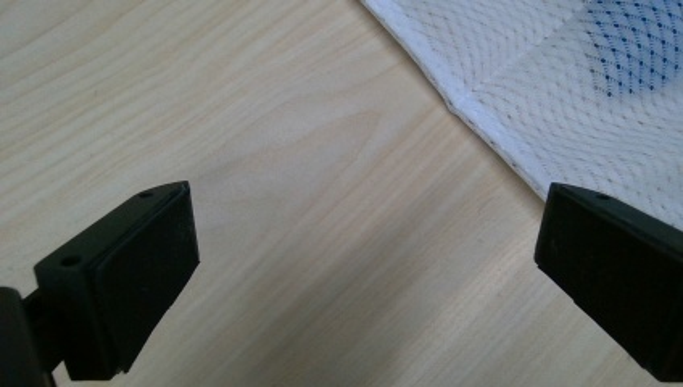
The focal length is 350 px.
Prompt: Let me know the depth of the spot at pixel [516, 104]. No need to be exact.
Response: 16 centimeters

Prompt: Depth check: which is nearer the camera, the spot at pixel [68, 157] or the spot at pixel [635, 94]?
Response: The spot at pixel [68, 157]

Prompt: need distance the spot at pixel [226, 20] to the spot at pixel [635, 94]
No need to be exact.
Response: 19 centimeters

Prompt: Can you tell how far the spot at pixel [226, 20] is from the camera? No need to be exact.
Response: 16 centimeters

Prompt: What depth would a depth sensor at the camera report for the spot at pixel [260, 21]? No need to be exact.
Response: 16 centimeters

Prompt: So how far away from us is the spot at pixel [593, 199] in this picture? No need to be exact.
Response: 8 centimeters

